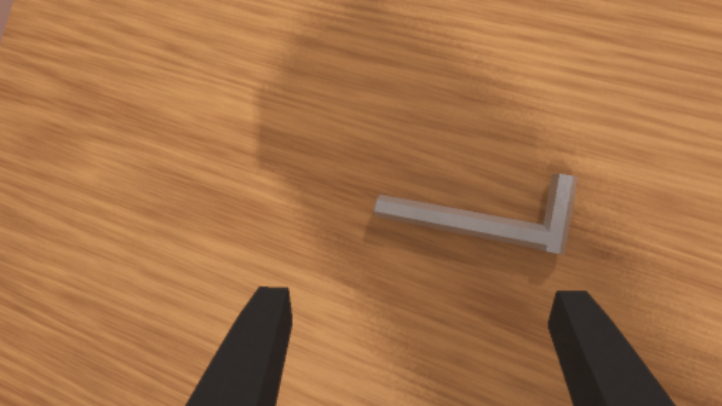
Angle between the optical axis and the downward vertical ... 16 degrees
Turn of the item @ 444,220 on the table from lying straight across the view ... 11 degrees
